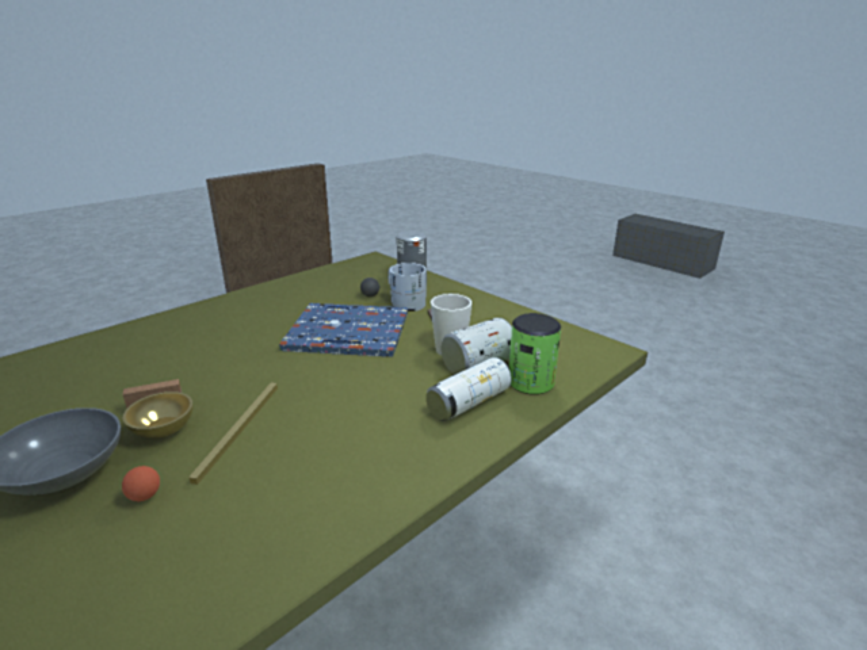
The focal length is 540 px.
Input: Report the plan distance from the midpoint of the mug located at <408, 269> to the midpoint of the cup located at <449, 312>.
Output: Around 21 cm.
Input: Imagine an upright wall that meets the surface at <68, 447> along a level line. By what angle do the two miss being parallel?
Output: Around 55°.
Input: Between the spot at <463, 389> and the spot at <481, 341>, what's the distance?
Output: Around 12 cm.
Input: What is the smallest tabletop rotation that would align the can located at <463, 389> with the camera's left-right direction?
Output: Around 41°.
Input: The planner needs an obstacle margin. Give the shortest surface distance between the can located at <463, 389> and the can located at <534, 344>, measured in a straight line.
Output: Around 1 cm.
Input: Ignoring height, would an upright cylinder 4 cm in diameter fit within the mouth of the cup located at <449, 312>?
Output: Yes.
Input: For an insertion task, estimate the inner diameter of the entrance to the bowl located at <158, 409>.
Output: Around 8 cm.
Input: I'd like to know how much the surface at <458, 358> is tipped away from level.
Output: Around 89°.
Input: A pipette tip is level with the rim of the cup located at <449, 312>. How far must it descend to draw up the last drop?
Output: Around 9 cm.
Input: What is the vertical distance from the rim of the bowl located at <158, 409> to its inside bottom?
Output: Around 3 cm.
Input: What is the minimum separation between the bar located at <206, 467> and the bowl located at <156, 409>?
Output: Around 6 cm.
